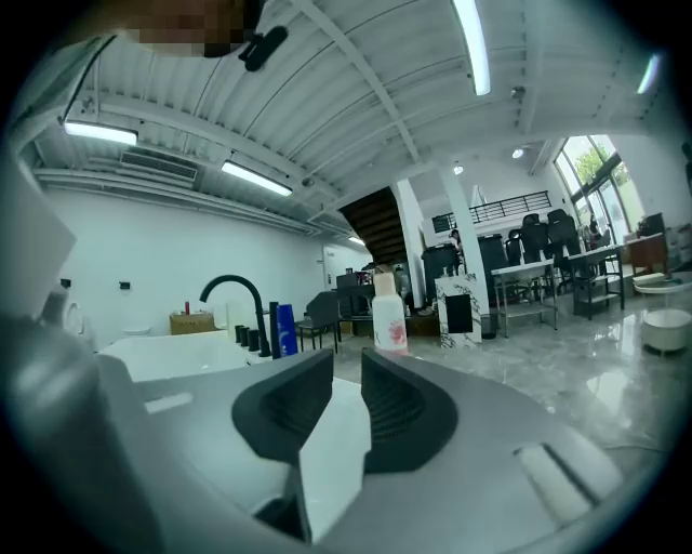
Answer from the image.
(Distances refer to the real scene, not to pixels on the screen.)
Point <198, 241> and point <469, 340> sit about 4.3 m from each other.
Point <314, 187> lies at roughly 2.9 m from the camera.
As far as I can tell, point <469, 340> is 1.5 m from the camera.
